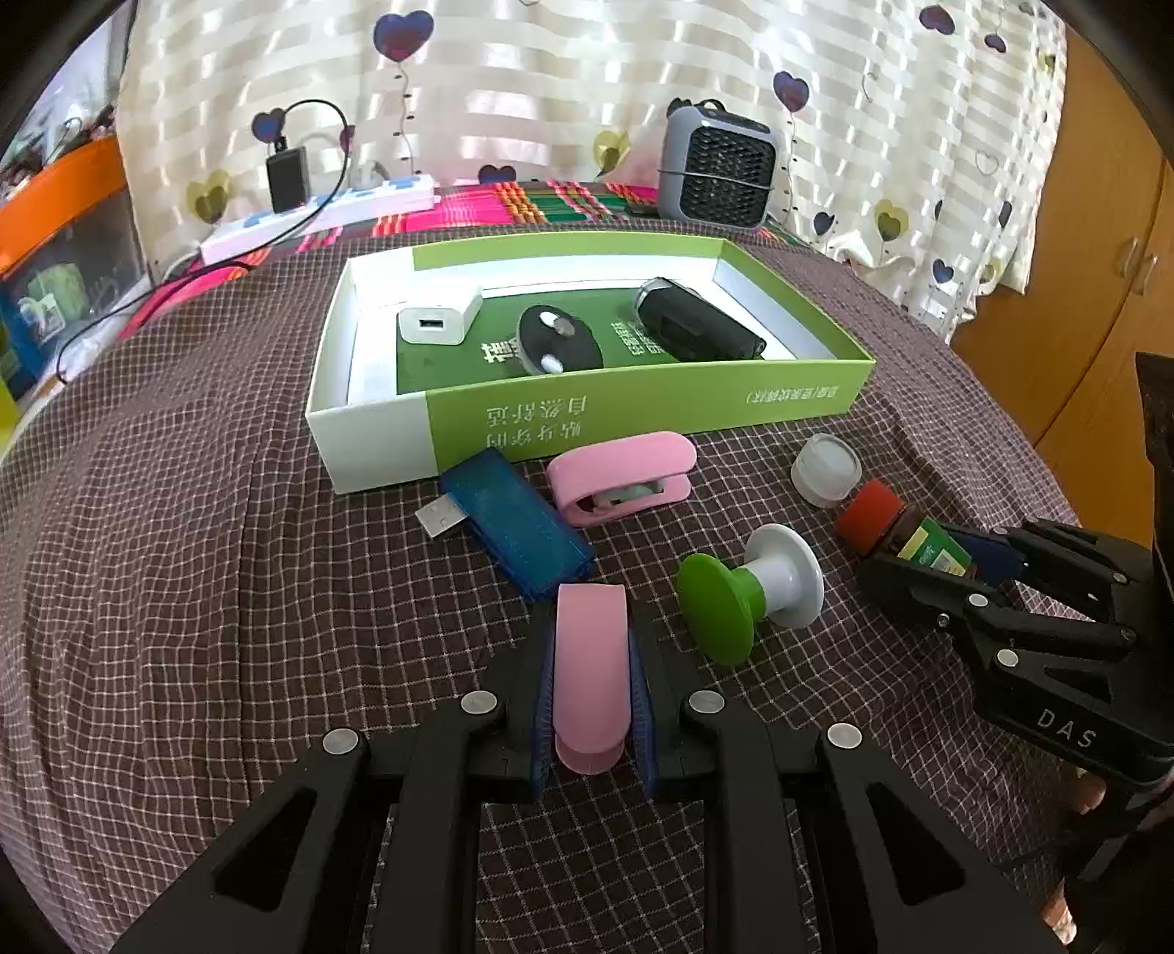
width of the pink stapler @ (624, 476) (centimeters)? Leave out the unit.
2.5
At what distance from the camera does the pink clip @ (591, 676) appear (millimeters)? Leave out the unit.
98
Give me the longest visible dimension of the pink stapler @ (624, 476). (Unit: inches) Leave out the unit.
1.9
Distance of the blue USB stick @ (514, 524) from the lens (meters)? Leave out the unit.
0.130
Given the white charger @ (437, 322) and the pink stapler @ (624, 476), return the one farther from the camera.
white charger
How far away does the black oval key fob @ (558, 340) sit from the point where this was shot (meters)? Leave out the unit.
0.173
